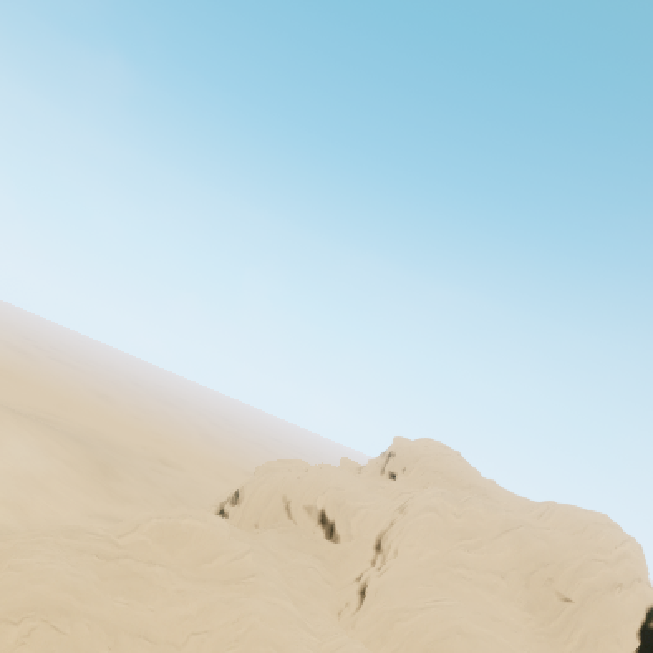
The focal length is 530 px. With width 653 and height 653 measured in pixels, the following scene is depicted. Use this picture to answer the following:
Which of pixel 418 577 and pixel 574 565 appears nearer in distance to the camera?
pixel 418 577

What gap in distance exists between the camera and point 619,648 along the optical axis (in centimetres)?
4649

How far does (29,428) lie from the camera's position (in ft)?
236

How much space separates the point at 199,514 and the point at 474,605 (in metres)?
22.7

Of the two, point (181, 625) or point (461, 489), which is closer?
point (181, 625)

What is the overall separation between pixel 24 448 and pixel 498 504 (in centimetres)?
5741

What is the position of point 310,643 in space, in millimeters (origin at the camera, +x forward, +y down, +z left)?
(36419, 21282, 1438)

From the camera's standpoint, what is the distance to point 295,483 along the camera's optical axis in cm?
5714

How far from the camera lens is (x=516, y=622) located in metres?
46.0

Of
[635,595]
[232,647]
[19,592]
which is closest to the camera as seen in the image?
[19,592]

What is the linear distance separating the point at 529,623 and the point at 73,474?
55.4 meters

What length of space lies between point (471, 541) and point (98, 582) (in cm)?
3245

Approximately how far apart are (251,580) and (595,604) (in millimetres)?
29060

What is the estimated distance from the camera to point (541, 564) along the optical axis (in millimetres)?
49923

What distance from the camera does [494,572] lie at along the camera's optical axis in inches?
1908

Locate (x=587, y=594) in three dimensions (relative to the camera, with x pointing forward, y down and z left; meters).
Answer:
(48.60, 22.18, -20.90)

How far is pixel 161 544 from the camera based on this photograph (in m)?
38.2

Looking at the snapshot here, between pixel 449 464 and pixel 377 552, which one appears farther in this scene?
pixel 449 464

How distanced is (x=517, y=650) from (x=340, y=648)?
50.5ft

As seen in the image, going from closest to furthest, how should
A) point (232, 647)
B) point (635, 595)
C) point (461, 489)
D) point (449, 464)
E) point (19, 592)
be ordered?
point (19, 592) → point (232, 647) → point (635, 595) → point (461, 489) → point (449, 464)

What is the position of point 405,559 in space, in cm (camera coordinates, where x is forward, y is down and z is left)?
(4665, 1955, -604)

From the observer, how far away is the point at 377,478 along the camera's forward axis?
214 feet

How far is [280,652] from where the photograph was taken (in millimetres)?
34691
